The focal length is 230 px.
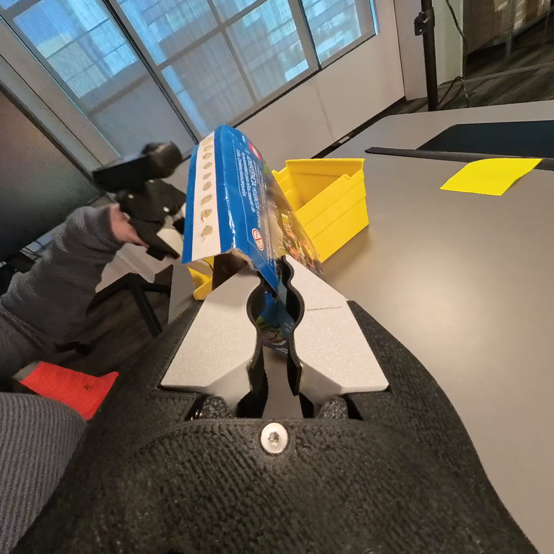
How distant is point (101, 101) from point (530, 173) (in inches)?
119.09

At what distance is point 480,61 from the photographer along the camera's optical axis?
2.606 m

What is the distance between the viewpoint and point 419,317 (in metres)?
0.235

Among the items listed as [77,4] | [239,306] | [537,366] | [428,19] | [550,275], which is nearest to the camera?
[239,306]

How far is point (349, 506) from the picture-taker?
4.1 centimetres

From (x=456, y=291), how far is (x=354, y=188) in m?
0.179

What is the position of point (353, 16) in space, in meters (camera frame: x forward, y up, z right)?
(2.414, 2.708, 0.799)

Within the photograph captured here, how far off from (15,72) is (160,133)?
1.038 meters

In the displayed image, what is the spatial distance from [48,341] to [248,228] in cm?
47.0

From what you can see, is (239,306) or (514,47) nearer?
(239,306)

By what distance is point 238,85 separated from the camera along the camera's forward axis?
7.817ft

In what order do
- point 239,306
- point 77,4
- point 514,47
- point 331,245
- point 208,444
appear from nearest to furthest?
point 208,444 < point 239,306 < point 331,245 < point 77,4 < point 514,47

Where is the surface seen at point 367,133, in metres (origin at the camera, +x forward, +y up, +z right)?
(0.660, 0.407, 0.256)

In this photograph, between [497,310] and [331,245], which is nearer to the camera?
[497,310]

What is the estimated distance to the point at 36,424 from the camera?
0.240 m

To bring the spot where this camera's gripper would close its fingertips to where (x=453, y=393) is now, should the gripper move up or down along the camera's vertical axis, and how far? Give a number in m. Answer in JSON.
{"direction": "down", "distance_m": 0.104}

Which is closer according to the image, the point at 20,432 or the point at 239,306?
the point at 239,306

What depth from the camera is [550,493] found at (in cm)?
13.2

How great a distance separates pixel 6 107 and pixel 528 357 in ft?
5.407

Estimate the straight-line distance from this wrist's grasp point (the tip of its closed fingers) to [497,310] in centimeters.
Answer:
20.7

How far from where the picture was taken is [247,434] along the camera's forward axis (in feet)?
0.166

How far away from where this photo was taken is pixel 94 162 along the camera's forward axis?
221.8 centimetres

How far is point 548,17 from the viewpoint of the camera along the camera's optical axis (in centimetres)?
241.3

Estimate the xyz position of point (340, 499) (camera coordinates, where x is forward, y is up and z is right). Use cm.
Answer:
(4.2, -4.0, 1.1)

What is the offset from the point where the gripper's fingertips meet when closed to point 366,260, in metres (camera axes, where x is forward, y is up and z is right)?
(0.171, 0.010, 0.124)

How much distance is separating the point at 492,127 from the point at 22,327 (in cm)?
83.3

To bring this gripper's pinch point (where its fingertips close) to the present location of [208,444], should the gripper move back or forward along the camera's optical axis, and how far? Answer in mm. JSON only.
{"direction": "back", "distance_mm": 104}
